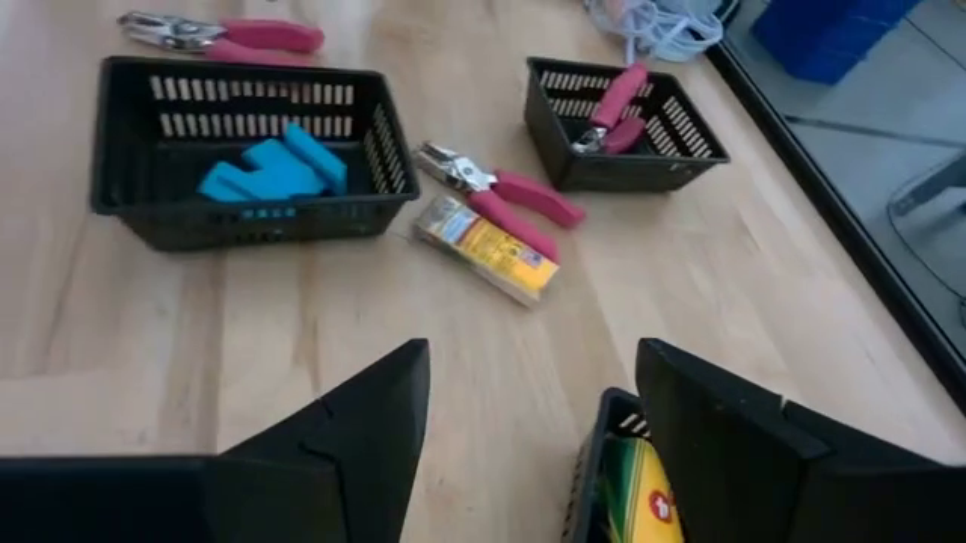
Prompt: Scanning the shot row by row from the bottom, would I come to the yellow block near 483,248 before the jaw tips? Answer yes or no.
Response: No.

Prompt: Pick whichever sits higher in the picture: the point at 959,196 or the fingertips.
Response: The point at 959,196 is higher in the picture.

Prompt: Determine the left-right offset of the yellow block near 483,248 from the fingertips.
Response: Lining my fingers up with the yellow block near 483,248 takes a sideways move of 0.014m to the left.

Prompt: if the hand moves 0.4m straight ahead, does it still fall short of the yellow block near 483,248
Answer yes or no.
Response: no

